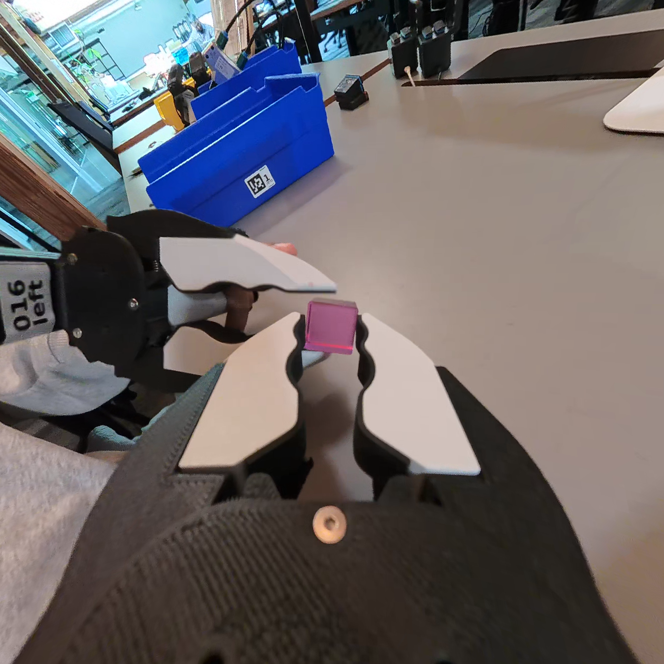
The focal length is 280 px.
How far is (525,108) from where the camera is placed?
0.340 meters

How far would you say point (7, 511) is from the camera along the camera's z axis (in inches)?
7.87

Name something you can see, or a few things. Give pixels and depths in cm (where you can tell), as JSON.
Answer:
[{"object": "small see-through purple cube", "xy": [330, 329]}, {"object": "grey counter", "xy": [503, 251], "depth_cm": 22.9}, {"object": "blue bin", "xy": [237, 154], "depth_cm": 38.0}]

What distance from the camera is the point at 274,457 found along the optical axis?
2.70 inches

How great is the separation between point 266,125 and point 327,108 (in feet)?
1.093

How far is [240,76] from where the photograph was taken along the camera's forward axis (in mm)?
638

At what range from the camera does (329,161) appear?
453 millimetres

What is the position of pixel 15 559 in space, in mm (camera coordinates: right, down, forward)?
(-213, 153, 188)

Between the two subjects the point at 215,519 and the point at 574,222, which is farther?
the point at 574,222

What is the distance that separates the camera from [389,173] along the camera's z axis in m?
0.365

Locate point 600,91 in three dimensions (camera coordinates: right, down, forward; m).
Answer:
(0.295, -0.264, 0.306)

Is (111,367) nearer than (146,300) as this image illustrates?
No

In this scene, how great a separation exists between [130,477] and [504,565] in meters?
0.074

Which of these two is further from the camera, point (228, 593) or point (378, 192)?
point (378, 192)

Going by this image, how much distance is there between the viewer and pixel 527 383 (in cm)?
16.7

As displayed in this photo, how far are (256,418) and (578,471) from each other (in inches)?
6.34

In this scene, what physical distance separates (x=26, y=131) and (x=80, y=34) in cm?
164.0

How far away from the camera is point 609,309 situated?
175mm
